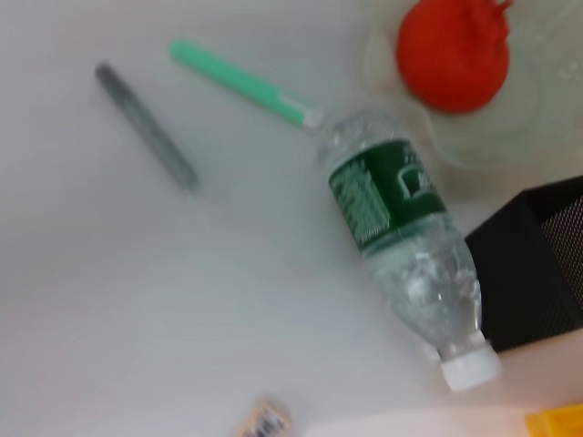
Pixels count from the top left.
1. Judging by the image, how wide do you think the bottle at (400, 246) is in mm?
55 mm
2. For this image, determine the depth of the bottle at (400, 246). [mm]
314 mm
3. The length of the bottle at (400, 246) is what in mm?
209 mm
